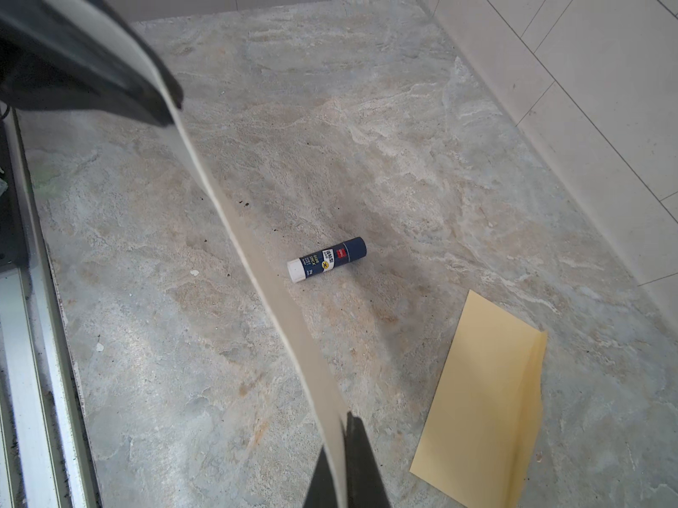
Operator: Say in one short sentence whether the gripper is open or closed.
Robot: The gripper looks closed on a thin, pale sheet.
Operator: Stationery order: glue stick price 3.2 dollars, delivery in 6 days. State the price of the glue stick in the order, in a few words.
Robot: 3.2 dollars
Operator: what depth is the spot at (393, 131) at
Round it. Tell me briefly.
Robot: Depth: 48 centimeters.
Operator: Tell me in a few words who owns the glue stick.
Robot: Can't tell from the photo
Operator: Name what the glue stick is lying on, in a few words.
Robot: A grey, marbled surface
